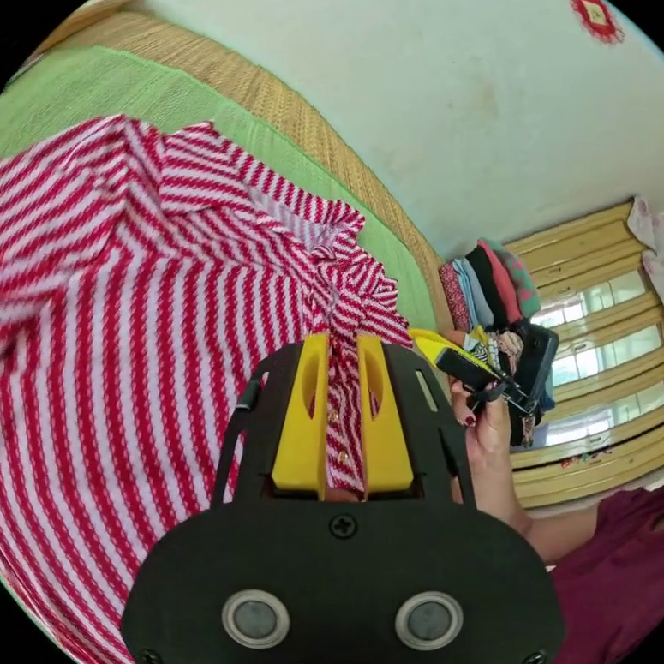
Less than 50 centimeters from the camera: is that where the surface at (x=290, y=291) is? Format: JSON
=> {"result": true}
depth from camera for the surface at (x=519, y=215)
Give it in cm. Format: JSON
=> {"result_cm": 126}
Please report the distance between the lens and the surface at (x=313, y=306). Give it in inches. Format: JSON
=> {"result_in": 12}
